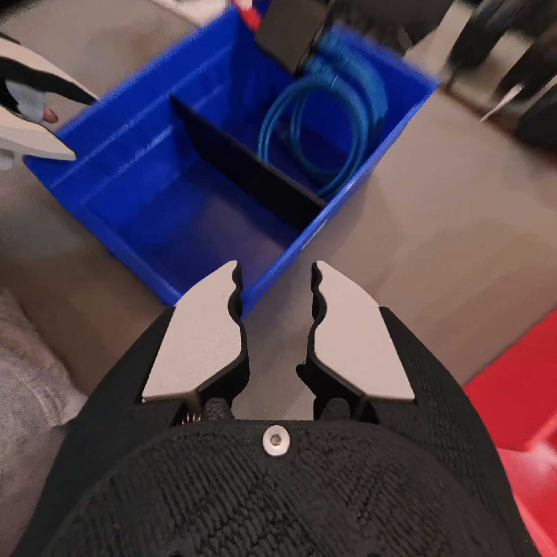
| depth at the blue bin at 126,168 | 24.7 cm |
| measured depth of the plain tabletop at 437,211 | 28.4 cm |
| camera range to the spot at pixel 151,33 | 37.1 cm |
